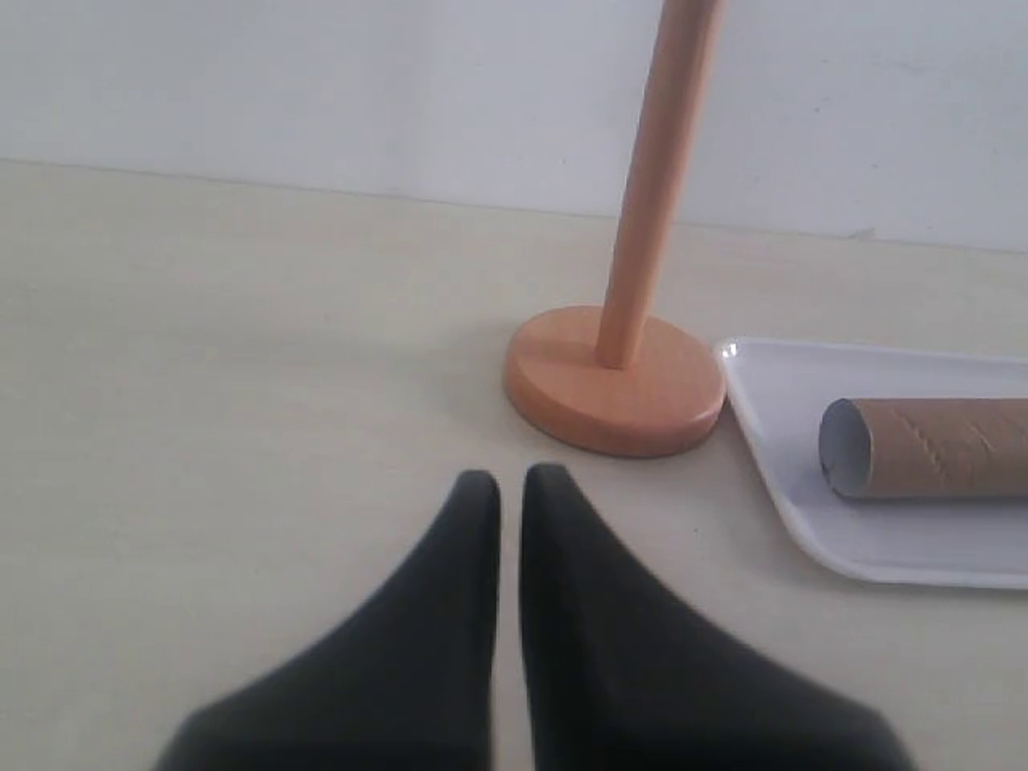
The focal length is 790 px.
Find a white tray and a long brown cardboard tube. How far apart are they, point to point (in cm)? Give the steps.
White tray: at (948, 545), depth ~ 37.6 cm
Long brown cardboard tube: at (887, 448), depth ~ 36.5 cm
Offset across the image ~ 5.8 cm
Depth offset = 37.6 - 36.5 = 1.1 cm
Total distance = sqrt(offset across the image**2 + depth offset**2) = sqrt(5.8**2 + 1.1**2) = 5.9 cm
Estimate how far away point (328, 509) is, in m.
0.354
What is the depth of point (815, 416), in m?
0.454
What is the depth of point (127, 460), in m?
0.366
